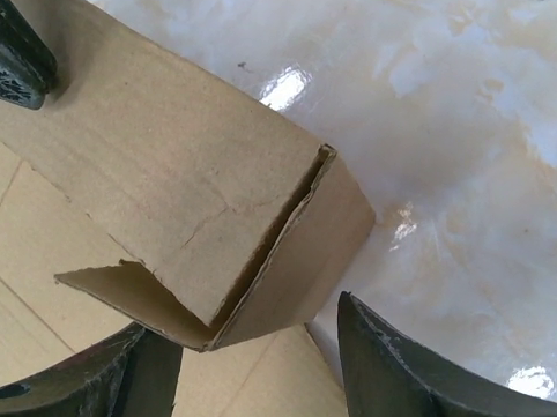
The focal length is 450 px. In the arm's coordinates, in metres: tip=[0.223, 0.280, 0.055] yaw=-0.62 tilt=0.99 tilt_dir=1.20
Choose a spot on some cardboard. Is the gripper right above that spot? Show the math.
Cardboard: pixel (238, 217)
Going straight down, the gripper lands at: (261, 306)
Offset right in the picture ≈ 0.012 m, after correcting for the viewing angle (in raw pixels, the point is left of the landing spot)
Offset up in the picture ≈ 0.022 m
Picture right, in the arm's axes = (cos(yaw), sin(yaw)) = (cos(-0.62), sin(-0.62)) = (0.814, -0.581)
Picture up, in the arm's axes = (-sin(yaw), cos(yaw)) = (0.581, 0.814)
Move = offset right * picture right + offset up * picture up = 0.012 * (0.814, -0.581) + 0.022 * (0.581, 0.814) = (0.023, 0.011) m
Goal = tip + move = (0.223, 0.280) + (0.023, 0.011) = (0.246, 0.291) m
Length of the move = sqrt(0.023^2 + 0.011^2) = 0.025 m
Lined up (within 0.02 m)? 0.025 >= 0.02, so no
